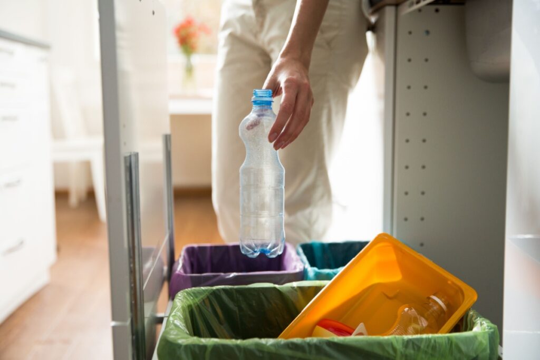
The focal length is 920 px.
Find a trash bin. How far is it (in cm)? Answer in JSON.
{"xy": [231, 268], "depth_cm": 140.5}
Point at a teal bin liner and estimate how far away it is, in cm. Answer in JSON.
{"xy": [327, 257], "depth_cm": 141.3}
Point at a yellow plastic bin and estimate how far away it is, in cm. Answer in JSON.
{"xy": [383, 290], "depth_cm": 118.0}
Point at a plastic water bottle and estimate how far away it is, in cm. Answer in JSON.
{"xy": [261, 183], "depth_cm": 125.2}
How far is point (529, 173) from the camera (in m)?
0.958
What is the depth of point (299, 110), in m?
1.071
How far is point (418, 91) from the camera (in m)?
1.351
